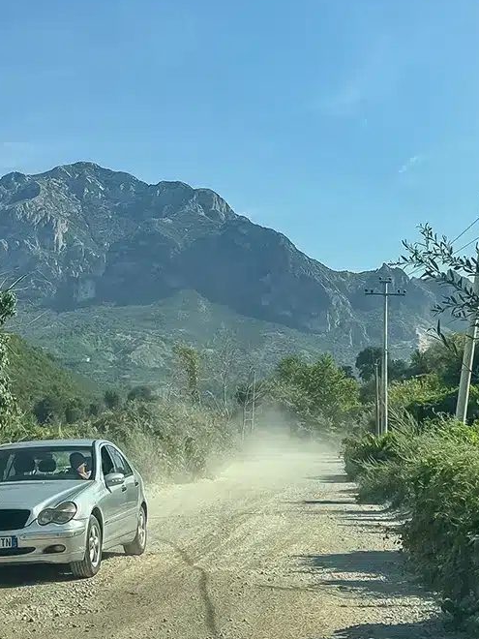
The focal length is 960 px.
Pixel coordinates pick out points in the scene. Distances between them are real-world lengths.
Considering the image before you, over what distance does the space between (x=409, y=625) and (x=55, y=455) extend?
5894mm

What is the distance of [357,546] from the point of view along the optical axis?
596 inches

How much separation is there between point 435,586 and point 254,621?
2738mm

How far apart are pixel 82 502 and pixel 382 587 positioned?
11.8 feet

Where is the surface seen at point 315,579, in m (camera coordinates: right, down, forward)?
(0.91, 3.08, 11.31)

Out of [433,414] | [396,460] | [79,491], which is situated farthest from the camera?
[433,414]

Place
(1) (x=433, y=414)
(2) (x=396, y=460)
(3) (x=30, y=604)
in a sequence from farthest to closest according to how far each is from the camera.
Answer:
(1) (x=433, y=414) > (2) (x=396, y=460) > (3) (x=30, y=604)

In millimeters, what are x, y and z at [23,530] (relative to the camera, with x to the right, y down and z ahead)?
(-2338, 2282, 10431)

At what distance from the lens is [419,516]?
11.9m

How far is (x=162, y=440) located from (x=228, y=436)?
2594cm

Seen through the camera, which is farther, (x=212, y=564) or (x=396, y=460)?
(x=396, y=460)

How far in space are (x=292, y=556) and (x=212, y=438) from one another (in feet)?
115

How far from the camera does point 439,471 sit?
12310mm

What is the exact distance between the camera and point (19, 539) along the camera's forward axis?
10.4 m

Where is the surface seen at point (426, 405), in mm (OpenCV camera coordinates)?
(6787, 3113, 34581)

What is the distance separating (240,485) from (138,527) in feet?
76.3

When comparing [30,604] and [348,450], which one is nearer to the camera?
[30,604]

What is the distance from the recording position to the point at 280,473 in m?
48.0

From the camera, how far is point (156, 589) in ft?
34.1

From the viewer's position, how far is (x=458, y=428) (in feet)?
53.0

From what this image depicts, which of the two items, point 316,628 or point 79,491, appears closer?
point 316,628

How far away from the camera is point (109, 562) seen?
12555mm

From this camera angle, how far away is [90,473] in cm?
1221
